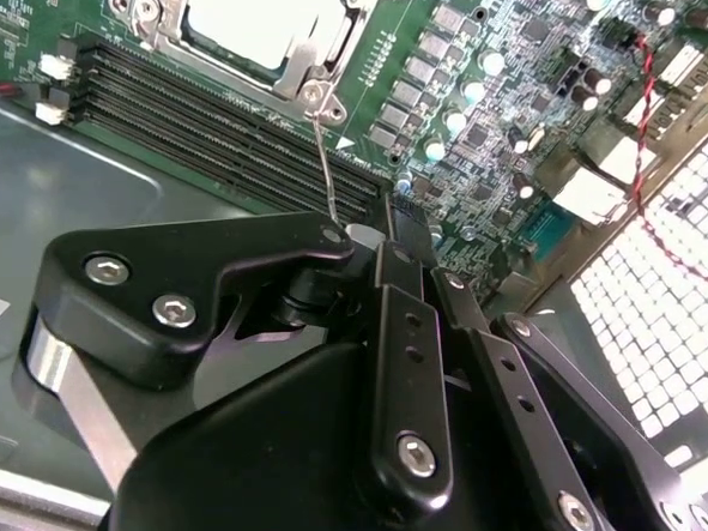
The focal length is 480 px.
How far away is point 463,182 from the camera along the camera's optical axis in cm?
21.5

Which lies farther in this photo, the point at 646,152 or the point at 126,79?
the point at 126,79

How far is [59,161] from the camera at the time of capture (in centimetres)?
19.9

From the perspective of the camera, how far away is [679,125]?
0.17m

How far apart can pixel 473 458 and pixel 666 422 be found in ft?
0.30

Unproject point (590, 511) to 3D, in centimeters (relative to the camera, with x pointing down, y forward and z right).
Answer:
(3.5, 6.8, 3.4)

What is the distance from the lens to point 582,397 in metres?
0.10

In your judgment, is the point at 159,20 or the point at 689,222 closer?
the point at 689,222

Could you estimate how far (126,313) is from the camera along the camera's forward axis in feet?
0.23

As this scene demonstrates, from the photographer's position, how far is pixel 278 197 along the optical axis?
8.86 inches

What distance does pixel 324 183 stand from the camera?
0.22m

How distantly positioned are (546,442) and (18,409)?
126mm

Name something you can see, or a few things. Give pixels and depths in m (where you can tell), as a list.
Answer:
- thin wire lever (324, 162)
- cpu cover (322, 44): 0.180 m

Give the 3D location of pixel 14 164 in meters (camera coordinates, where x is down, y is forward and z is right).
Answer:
(-0.040, 0.185, -0.134)

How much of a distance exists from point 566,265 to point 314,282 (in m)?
0.14

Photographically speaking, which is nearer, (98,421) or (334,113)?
(98,421)

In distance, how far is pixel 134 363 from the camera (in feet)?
0.23

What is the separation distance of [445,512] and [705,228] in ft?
0.45
